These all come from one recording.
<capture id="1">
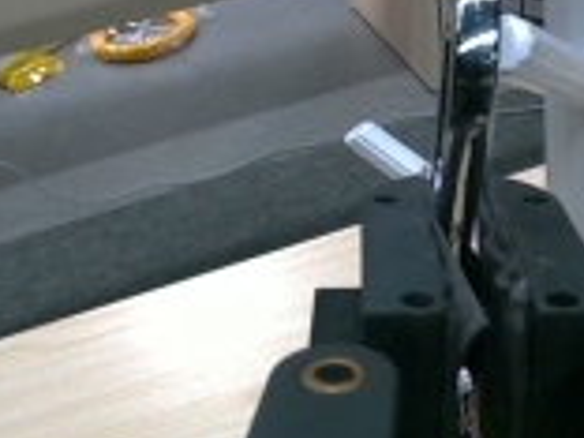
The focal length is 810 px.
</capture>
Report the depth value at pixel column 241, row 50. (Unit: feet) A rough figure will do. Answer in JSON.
{"answer_ft": 7}
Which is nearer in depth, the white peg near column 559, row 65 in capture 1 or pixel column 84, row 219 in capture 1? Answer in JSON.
{"answer": "white peg near column 559, row 65 in capture 1"}
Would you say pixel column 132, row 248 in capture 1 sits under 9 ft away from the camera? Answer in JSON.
{"answer": true}
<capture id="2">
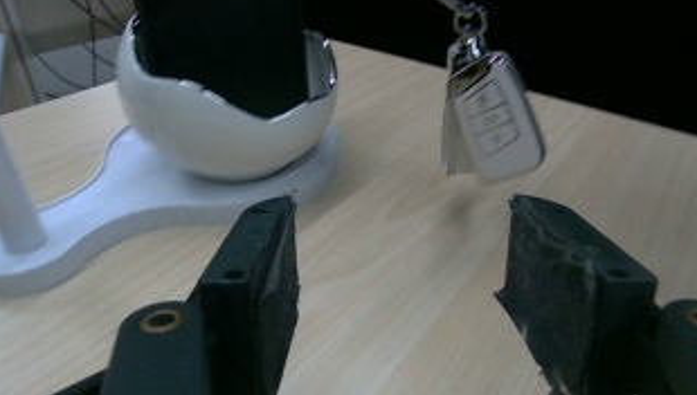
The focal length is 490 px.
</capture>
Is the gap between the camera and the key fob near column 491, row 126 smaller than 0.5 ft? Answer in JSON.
{"answer": false}
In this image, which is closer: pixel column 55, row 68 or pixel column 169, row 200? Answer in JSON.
{"answer": "pixel column 169, row 200"}
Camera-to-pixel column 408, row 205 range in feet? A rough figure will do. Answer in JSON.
{"answer_ft": 1}
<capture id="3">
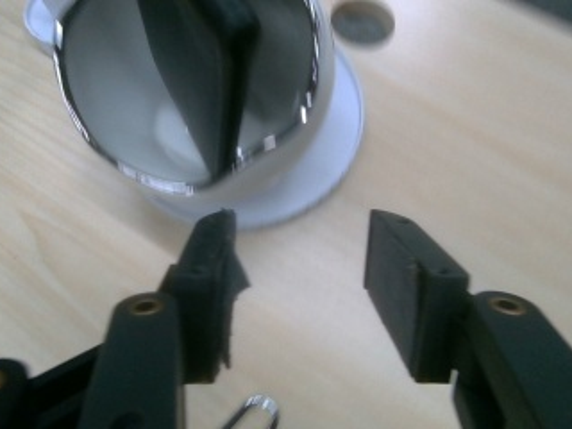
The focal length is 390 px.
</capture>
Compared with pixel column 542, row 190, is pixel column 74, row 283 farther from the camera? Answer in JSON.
{"answer": false}
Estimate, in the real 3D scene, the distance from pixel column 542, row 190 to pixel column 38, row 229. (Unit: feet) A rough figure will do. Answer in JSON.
{"answer_ft": 1}
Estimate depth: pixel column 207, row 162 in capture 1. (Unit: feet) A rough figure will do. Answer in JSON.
{"answer_ft": 5}
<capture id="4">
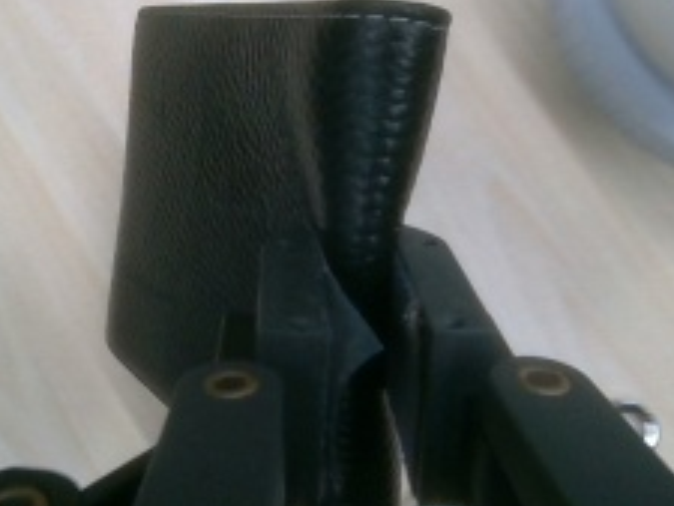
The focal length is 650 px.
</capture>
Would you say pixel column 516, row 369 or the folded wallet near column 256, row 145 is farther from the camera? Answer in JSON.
{"answer": "folded wallet near column 256, row 145"}
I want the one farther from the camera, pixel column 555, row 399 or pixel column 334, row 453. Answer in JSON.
{"answer": "pixel column 334, row 453"}
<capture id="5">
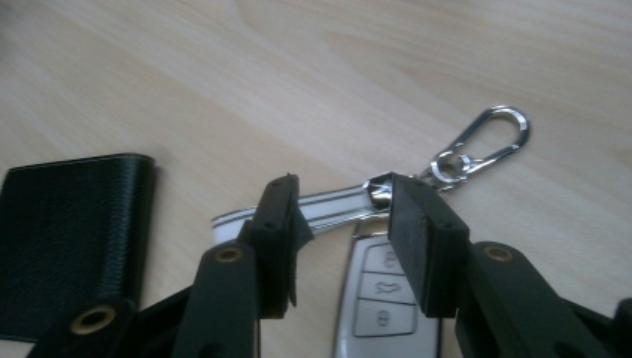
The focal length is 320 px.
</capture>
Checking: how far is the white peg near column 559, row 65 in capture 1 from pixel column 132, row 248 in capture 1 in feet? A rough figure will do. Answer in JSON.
{"answer_ft": 4}
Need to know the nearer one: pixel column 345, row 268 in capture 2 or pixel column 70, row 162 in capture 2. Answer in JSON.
{"answer": "pixel column 345, row 268 in capture 2"}
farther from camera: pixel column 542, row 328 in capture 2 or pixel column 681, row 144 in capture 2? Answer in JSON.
{"answer": "pixel column 681, row 144 in capture 2"}
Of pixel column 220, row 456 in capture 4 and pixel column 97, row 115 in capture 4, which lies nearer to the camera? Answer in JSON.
{"answer": "pixel column 220, row 456 in capture 4"}
